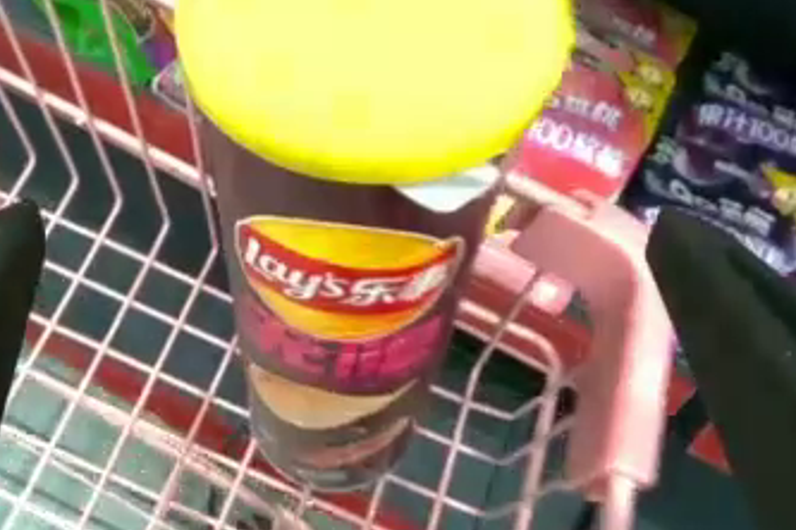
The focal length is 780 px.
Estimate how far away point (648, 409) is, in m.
0.203
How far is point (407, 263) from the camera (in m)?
0.150
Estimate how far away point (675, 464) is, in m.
0.836
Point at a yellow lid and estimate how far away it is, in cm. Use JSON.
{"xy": [376, 27], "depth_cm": 13.4}
